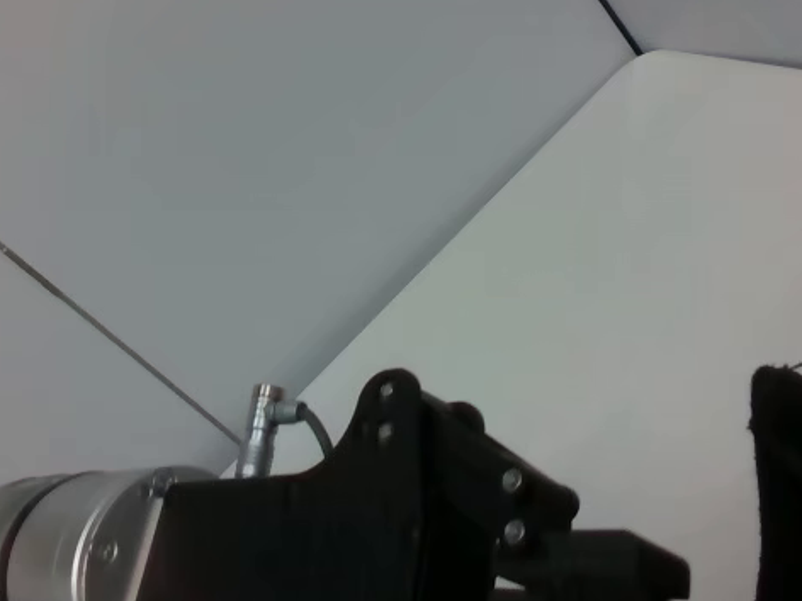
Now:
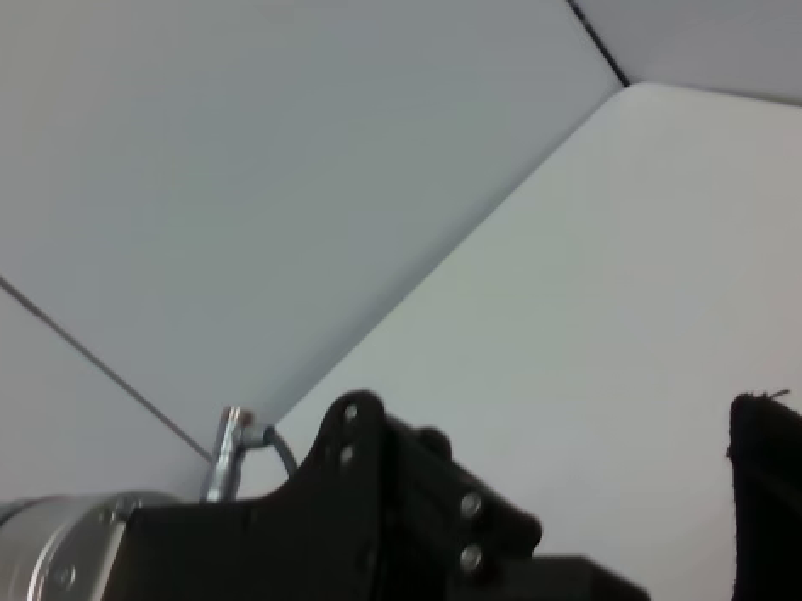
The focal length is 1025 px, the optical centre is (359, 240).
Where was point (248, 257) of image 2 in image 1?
[264, 234]
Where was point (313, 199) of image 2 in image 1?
[327, 175]
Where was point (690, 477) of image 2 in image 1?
[710, 448]
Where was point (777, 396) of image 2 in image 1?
[798, 367]
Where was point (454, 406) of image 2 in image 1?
[472, 379]
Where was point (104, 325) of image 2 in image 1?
[123, 304]
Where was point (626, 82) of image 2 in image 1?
[638, 50]
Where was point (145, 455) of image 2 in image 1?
[166, 431]
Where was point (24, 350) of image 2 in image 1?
[45, 330]
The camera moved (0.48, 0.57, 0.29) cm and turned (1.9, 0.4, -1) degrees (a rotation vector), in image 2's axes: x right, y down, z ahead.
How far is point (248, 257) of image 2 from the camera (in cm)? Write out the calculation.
Same point in image 1: (264, 234)
Lens distortion: small
Without the rotation = (264, 234) rotated by (-1.9, -0.4, 1) degrees = (257, 266)
Shift in x = 257 - 248 = 9 px, too small to triangulate
Depth by eye ≈ 68.8 cm
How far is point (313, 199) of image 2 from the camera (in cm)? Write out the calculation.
Same point in image 1: (327, 175)
Lens distortion: small
Without the rotation = (327, 175) rotated by (-1.9, -0.4, 1) degrees = (321, 208)
Shift in y = 208 - 199 = 9 px, too small to triangulate
Depth by eye ≈ 69.4 cm
